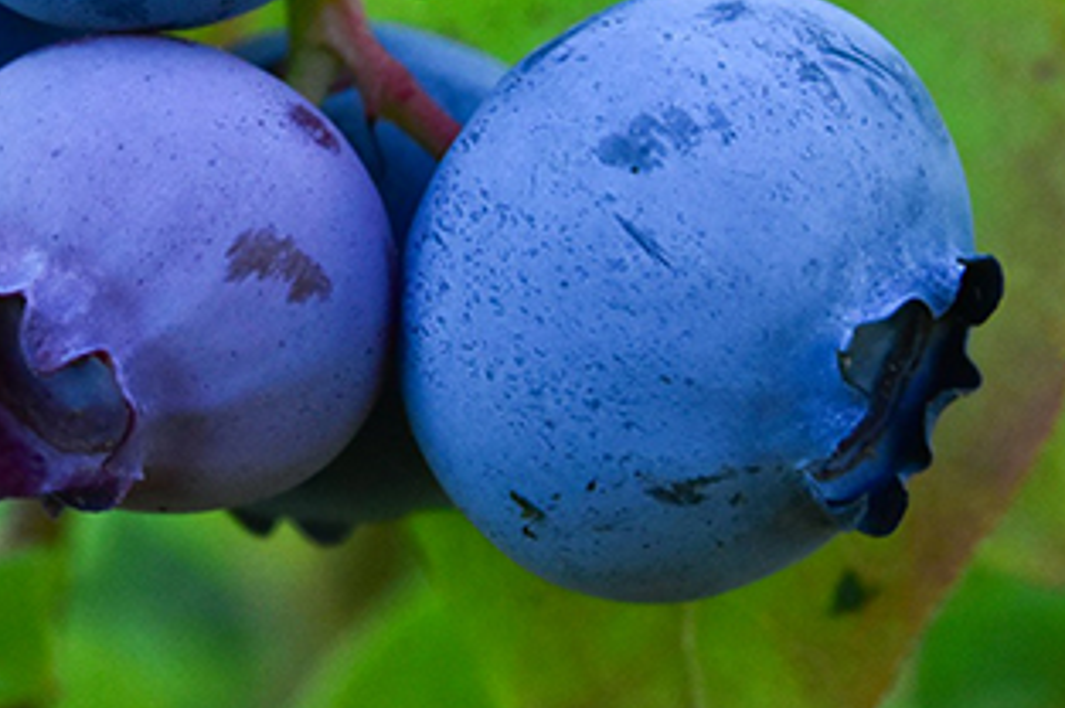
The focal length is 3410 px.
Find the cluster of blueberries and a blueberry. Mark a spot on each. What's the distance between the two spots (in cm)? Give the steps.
Cluster of blueberries: pixel (188, 188), depth ≈ 8.0 cm
Blueberry: pixel (692, 291), depth ≈ 7.8 cm
Gap across the image ≈ 1.2 cm
Depth gap = 8.0 − 7.8 = 0.2 cm
Distance = √(gap across the image² + depth gap²) = √(1.2² + 0.2²) = 1.2 cm
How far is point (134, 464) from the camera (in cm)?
7.9
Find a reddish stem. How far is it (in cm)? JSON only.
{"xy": [382, 76], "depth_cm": 8.8}
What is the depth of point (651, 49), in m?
0.081
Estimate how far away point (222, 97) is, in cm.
8.1
